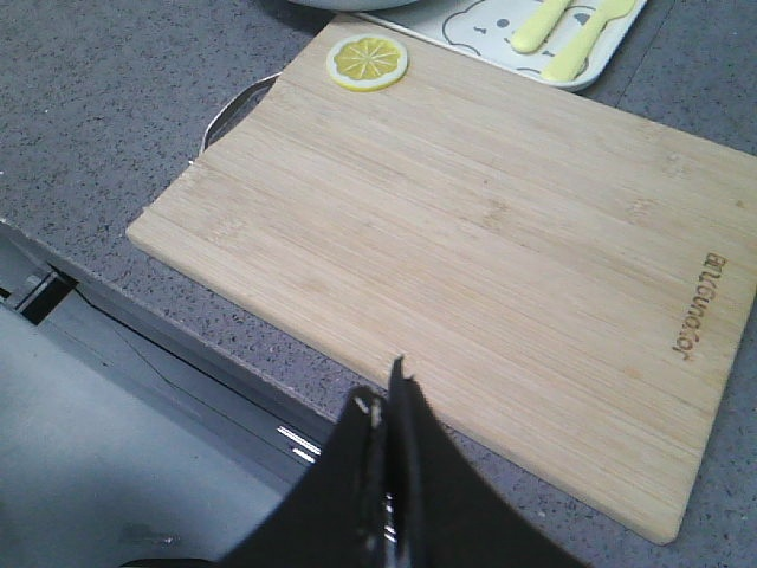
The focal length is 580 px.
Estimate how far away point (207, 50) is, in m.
0.457
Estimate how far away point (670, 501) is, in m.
0.261
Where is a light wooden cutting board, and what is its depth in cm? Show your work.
Pixel: (471, 219)
Edge pixels: (264, 98), (730, 364)
Apparent size = sqrt((730 - 264)^2 + (364 - 98)^2) = 537 px
Physical size ≈ 32.2 cm
Depth = focal length * physical size / apparent size = 580 * 32.2 / 537 = 34.8 cm
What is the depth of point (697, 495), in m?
0.277
